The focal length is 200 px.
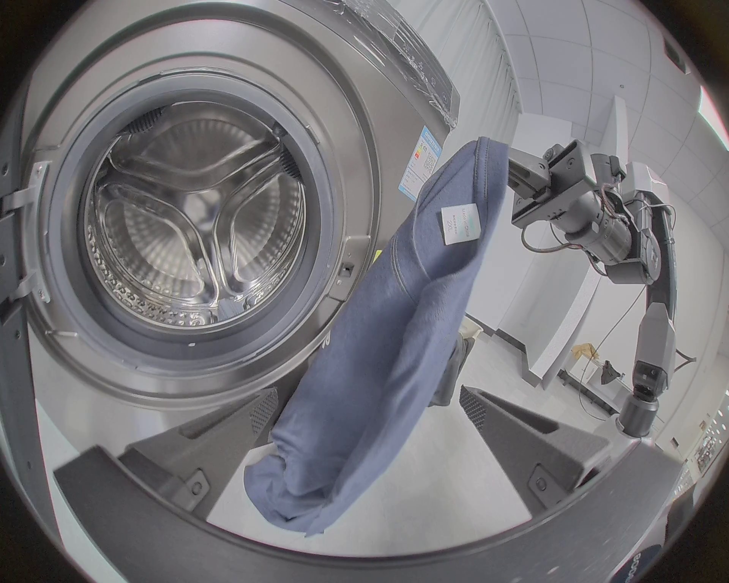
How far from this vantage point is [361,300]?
183 millimetres

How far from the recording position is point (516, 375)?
1284mm

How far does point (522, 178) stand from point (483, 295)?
7.659 ft

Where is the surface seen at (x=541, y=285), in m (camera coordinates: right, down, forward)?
(1.989, -0.061, 1.757)

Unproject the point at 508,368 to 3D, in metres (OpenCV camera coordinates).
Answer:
(1.204, 0.647, 1.363)

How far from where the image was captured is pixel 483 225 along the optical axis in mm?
137

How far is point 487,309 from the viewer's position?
207.8cm

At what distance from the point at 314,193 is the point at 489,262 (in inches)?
93.40

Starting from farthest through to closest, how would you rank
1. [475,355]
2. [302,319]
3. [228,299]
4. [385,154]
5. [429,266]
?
[475,355] → [228,299] → [302,319] → [385,154] → [429,266]

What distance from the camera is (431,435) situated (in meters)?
0.569

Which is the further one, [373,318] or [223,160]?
[223,160]

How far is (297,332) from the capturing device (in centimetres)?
28.1

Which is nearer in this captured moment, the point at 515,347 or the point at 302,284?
the point at 302,284

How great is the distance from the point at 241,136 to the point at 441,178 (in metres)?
0.431

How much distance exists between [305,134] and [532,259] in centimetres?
248.0

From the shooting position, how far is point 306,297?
0.847ft

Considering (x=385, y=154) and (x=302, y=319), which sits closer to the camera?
(x=385, y=154)

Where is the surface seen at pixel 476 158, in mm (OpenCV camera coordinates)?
(92, -110, 130)

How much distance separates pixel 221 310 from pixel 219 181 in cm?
28.7

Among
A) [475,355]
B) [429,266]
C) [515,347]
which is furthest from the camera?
[515,347]

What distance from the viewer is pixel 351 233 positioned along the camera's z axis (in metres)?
0.260

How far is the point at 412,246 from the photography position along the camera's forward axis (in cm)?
15.3

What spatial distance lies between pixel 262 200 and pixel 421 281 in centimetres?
44.3
